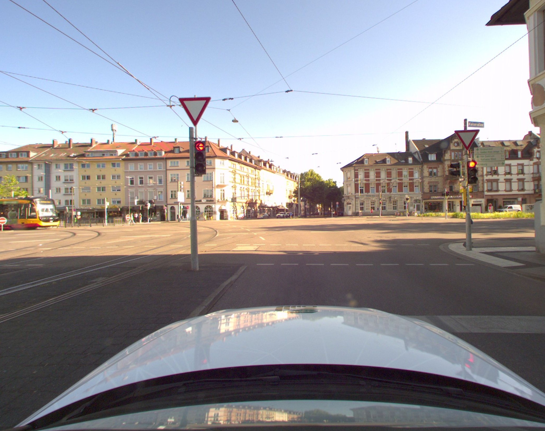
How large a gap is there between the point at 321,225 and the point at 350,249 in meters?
13.1

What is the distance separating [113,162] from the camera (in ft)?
202

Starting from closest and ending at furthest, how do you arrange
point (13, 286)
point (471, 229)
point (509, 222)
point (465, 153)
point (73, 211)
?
point (13, 286) < point (471, 229) < point (509, 222) < point (465, 153) < point (73, 211)

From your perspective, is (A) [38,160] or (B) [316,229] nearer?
(B) [316,229]

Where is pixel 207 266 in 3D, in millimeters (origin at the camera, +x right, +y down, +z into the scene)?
(-1680, 1317, 6882)

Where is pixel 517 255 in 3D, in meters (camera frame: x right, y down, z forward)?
(7.16, 1.16, 6.89)

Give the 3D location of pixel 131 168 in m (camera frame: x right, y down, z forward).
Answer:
(-32.17, -10.84, 61.36)

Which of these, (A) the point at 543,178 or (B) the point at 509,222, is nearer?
(A) the point at 543,178

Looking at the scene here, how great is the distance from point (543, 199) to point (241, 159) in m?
66.2

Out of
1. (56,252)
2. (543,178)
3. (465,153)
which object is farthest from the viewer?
(465,153)

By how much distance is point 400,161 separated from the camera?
183 ft

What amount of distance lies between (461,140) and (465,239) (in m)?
5.47

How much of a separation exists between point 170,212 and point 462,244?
59.8m

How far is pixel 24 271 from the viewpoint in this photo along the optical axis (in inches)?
273

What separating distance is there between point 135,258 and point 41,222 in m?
28.2

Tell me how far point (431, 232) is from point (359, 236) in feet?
16.1

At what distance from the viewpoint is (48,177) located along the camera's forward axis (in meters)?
62.7

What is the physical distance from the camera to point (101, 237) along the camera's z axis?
1694cm

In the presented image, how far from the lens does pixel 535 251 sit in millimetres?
7122

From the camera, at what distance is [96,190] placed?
62288mm

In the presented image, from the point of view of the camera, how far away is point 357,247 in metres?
9.74

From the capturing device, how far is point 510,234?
12.5 metres

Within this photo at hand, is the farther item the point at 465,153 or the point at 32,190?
the point at 32,190
